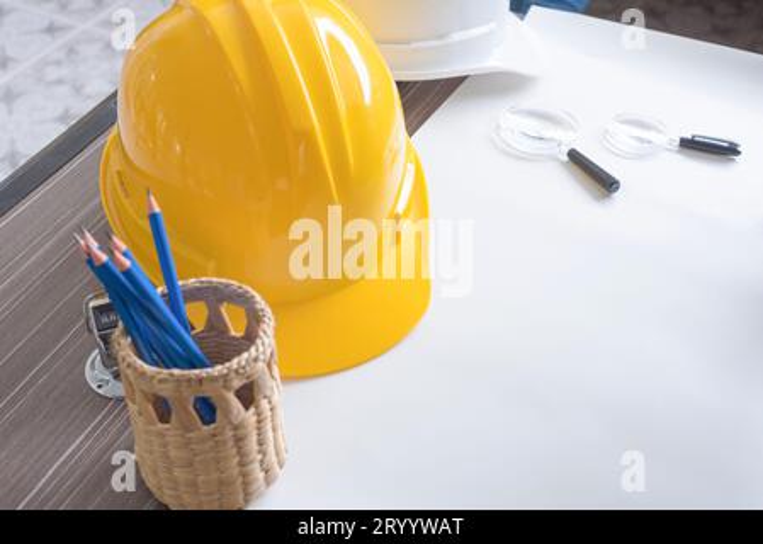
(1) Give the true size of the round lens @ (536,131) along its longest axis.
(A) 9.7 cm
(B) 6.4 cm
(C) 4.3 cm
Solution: B
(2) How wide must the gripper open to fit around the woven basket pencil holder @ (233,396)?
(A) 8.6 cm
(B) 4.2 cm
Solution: A
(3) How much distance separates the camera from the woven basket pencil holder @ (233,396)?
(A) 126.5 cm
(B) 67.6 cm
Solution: B
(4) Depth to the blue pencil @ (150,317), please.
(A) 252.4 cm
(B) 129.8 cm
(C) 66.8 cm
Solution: C
